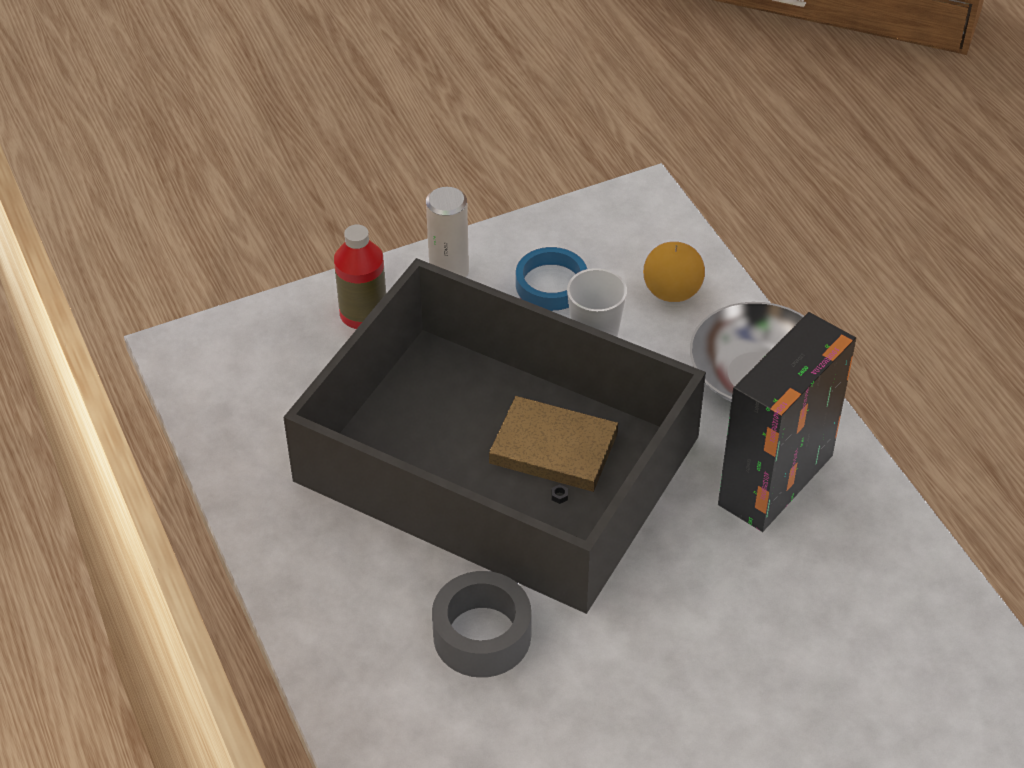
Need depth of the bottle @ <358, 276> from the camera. About 231 cm.
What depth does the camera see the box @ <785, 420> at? About 202 cm.
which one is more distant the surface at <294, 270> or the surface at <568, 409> The surface at <294, 270>.
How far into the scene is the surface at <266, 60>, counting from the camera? About 394 cm.
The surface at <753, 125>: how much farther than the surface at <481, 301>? About 151 cm.
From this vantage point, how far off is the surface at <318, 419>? About 219 cm.
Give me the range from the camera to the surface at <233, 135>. About 377 cm.
